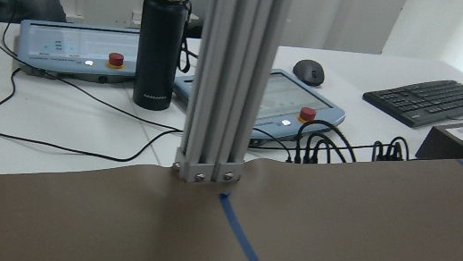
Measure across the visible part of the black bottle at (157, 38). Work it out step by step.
Actual size: about 6.8 cm
Edge pixels: (140, 36), (180, 41)
Size in pixels = sqrt((180 - 140)^2 + (41 - 36)^2) = 40 px
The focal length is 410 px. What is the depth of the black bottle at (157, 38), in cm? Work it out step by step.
Depth = focal length * actual size / size in pixels = 410 * 6.8 / 40 = 69.7 cm
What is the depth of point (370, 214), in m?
0.45
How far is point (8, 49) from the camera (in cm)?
82.5
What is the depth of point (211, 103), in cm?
36.7
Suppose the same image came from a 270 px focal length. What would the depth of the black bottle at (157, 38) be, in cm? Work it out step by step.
Depth = focal length * actual size / size in pixels = 270 * 6.8 / 40 = 45.9 cm
